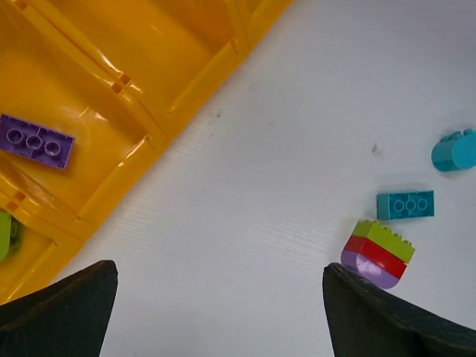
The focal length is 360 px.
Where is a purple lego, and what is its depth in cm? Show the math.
Pixel: (26, 139)
Opposite edges: (27, 158), (38, 125)
Size in pixels = sqrt((38 - 27)^2 + (158 - 125)^2) = 35 px
Real size ≈ 3.0 cm
Depth = focal length * real size / size in pixels = 360 * 3.0 / 35 = 30.9 cm
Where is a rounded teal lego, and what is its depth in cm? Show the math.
Pixel: (463, 150)
Opposite edges: (457, 131), (467, 169)
Size in pixels = sqrt((467 - 457)^2 + (169 - 131)^2) = 39 px
Real size ≈ 4.6 cm
Depth = focal length * real size / size in pixels = 360 * 4.6 / 39 = 42.5 cm
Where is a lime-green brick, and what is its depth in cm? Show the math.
Pixel: (368, 229)
Opposite edges: (358, 224), (413, 253)
Size in pixels = sqrt((413 - 358)^2 + (253 - 224)^2) = 62 px
Real size ≈ 6.9 cm
Depth = focal length * real size / size in pixels = 360 * 6.9 / 62 = 40.1 cm
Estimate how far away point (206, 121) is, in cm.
37.8
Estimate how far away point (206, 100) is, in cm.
34.5
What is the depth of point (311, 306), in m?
0.415
